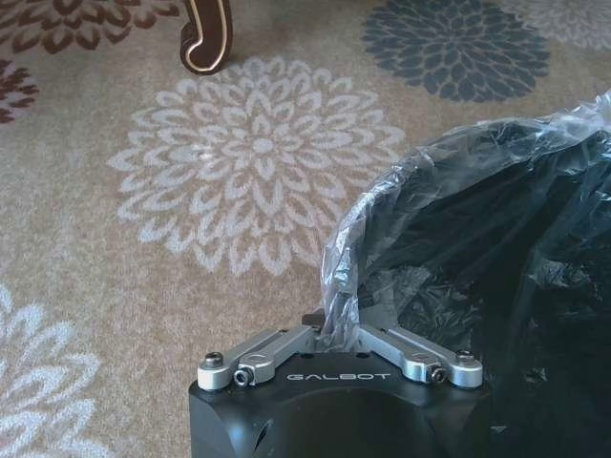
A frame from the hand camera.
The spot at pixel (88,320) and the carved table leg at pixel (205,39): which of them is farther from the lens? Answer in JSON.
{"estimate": "carved table leg at pixel (205,39)"}

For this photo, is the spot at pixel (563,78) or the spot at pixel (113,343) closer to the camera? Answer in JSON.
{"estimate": "spot at pixel (113,343)"}

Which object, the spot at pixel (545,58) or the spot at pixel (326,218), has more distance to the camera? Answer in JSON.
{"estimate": "spot at pixel (545,58)"}

